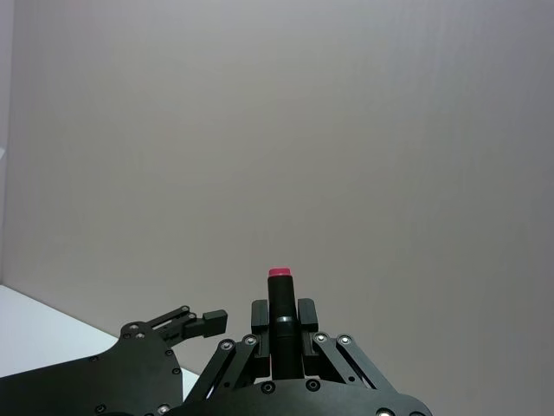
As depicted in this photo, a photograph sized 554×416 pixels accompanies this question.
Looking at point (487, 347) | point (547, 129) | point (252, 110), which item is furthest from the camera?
point (252, 110)

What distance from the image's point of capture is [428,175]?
0.350 m

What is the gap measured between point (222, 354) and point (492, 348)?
32.4 centimetres

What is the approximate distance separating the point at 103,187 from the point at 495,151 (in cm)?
55.9

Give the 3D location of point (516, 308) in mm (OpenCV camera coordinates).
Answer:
(230, 95, 321)

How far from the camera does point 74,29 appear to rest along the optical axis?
1.912 ft

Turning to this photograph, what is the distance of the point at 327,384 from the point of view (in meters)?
0.096

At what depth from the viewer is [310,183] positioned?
1.338ft

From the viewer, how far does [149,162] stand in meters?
0.523

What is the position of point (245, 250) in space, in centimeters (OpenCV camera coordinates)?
(-3.8, 5.5, 45.4)

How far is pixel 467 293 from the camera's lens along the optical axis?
33.9 cm

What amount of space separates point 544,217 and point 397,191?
130mm

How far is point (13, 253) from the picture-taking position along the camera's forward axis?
71.2 centimetres

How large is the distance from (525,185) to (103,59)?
23.98 inches

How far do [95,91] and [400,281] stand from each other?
0.553 meters

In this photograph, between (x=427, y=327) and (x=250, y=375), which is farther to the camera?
(x=427, y=327)

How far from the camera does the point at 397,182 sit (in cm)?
36.3

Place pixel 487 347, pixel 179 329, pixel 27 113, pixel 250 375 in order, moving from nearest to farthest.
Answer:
pixel 250 375 → pixel 179 329 → pixel 487 347 → pixel 27 113

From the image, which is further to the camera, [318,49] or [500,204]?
[318,49]

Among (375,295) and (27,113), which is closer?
(375,295)

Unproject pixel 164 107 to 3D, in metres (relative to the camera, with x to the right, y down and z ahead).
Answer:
(-0.163, -0.150, 0.504)

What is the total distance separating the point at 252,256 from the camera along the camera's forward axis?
0.450 m

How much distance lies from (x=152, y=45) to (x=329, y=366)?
0.528 metres
